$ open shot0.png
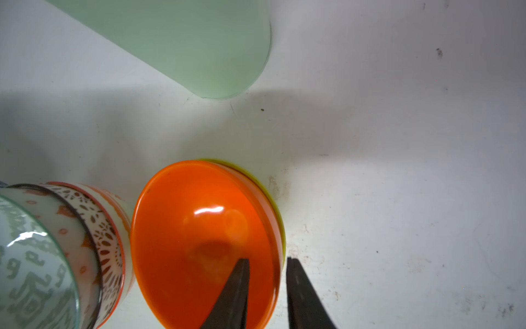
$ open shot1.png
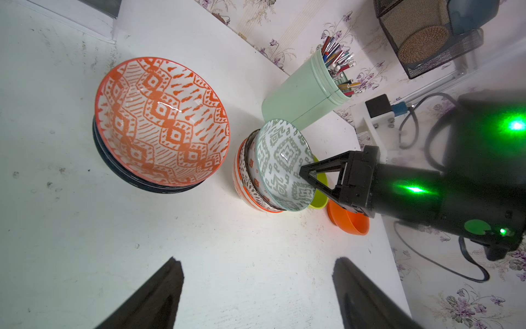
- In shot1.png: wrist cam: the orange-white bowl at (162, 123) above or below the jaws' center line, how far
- Up by 0.030 metres
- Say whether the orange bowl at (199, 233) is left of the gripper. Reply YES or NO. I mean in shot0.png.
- YES
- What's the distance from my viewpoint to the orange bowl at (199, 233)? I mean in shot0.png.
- 0.149 metres
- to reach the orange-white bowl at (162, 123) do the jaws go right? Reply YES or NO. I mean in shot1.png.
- NO
